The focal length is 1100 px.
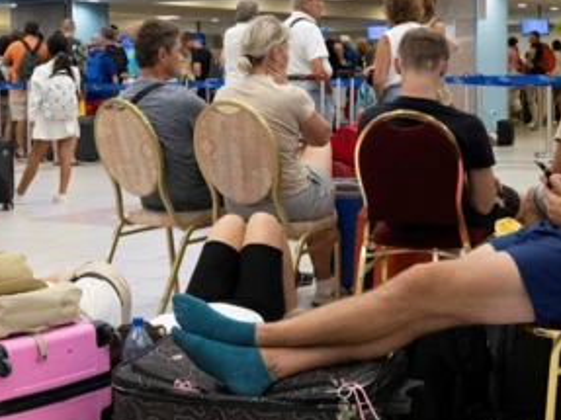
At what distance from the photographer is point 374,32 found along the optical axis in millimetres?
20857

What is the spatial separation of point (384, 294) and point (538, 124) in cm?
2159

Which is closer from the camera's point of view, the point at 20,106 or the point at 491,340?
the point at 491,340

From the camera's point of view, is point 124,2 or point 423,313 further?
point 124,2

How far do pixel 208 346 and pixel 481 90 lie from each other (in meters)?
12.6

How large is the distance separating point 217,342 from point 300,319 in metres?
0.22

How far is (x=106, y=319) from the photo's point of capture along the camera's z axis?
3.62 meters

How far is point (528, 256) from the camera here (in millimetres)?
2796

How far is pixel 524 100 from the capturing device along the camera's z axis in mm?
24182

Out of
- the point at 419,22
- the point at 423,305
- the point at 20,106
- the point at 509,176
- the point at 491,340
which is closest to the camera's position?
the point at 423,305

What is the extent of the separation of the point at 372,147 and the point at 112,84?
966 cm

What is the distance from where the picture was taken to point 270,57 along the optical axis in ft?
14.5

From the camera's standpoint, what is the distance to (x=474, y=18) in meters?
14.6

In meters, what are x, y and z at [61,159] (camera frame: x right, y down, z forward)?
(-1.87, -0.43, 9.33)

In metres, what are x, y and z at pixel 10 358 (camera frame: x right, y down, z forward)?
(-0.74, 0.41, 3.02)

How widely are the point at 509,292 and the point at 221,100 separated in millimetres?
1742

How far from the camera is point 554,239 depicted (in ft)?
9.35

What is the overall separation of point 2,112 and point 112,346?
12.2m

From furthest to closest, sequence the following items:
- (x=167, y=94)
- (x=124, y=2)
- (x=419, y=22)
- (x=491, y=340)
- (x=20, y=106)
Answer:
1. (x=124, y=2)
2. (x=20, y=106)
3. (x=419, y=22)
4. (x=167, y=94)
5. (x=491, y=340)

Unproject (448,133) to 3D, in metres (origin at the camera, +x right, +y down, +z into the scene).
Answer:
(0.54, -0.25, 3.60)

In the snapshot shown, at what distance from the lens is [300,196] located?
14.1 feet

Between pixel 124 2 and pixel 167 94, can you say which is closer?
pixel 167 94

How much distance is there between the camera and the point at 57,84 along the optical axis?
30.4 feet
